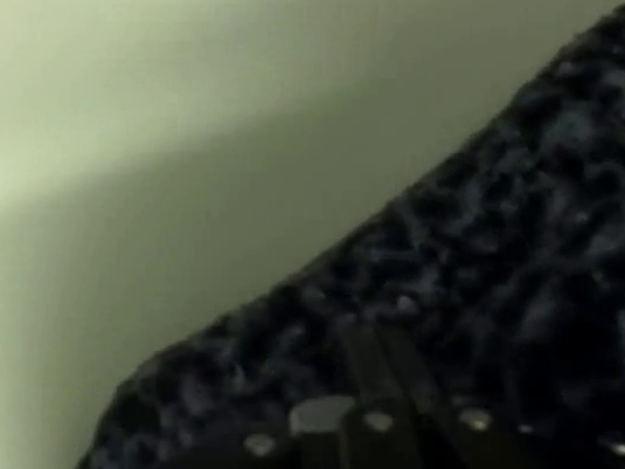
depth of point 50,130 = 8.6 inches
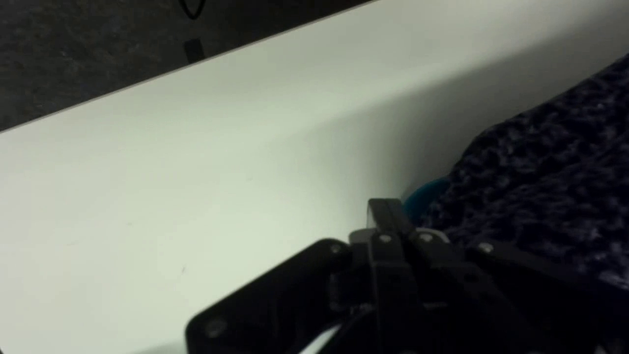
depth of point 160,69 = 42.9 inches
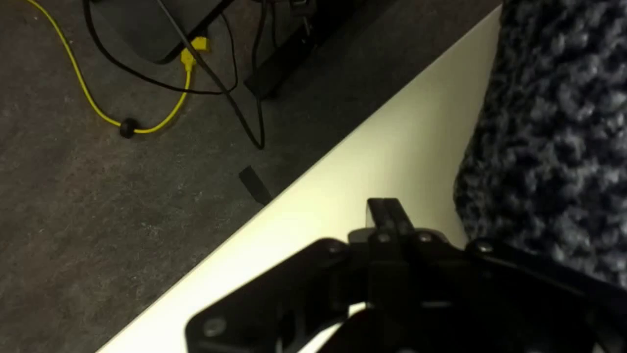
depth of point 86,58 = 45.1 inches
